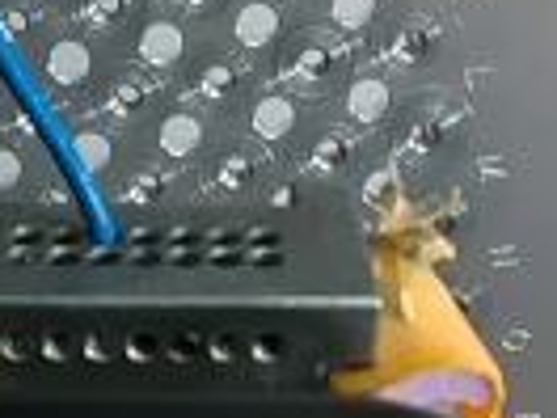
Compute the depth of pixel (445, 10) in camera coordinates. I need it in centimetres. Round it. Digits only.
29

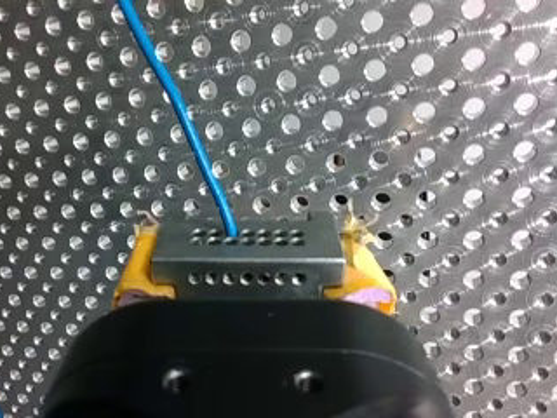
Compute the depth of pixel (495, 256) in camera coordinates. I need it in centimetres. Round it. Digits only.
24

